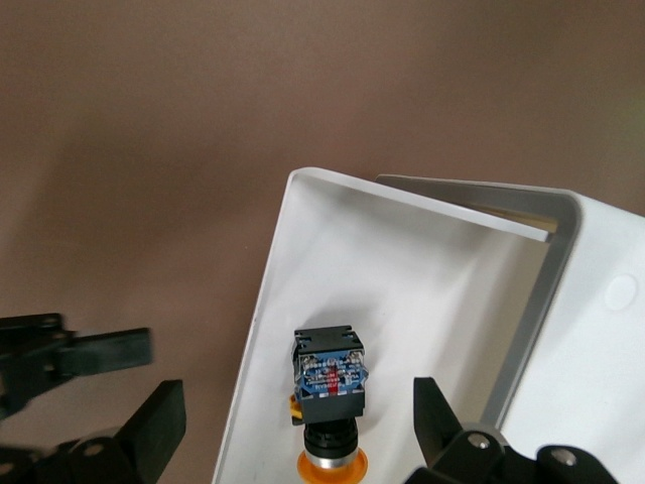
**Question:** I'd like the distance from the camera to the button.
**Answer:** 20.5cm

